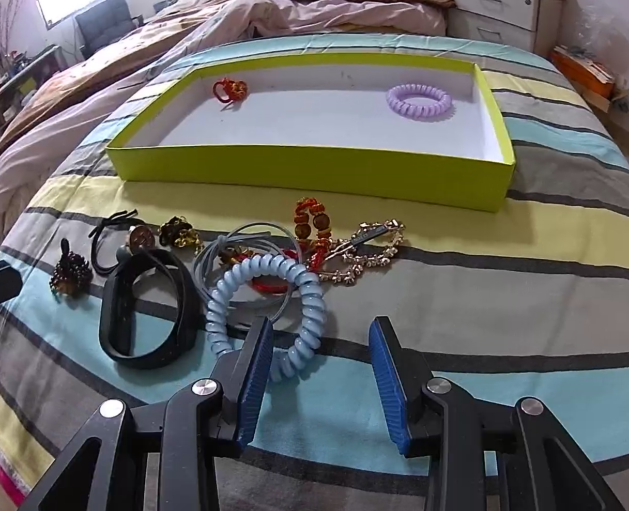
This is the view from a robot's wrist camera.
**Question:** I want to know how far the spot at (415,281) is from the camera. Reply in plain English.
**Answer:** About 13.9 centimetres.

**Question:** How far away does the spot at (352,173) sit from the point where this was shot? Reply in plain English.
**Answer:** Estimated at 16.1 centimetres.

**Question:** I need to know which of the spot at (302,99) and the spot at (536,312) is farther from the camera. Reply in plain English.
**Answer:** The spot at (302,99) is the more distant one.

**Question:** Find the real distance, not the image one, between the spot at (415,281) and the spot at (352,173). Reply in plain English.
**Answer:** It's about 6.4 centimetres.

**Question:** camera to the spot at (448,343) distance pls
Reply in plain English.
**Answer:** Looks like 12.0 centimetres.

